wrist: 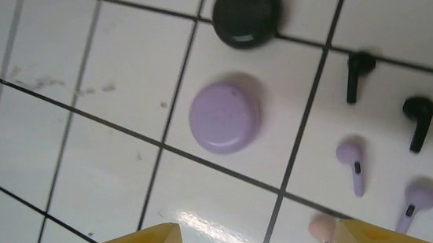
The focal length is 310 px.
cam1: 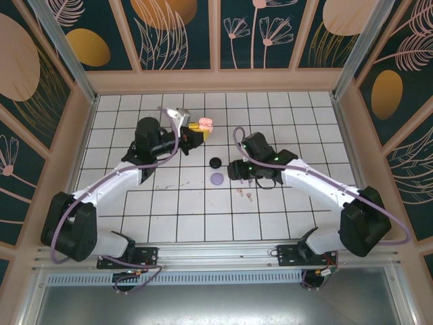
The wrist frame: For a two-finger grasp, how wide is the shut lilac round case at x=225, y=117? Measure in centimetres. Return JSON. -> {"result_cm": 4.8}
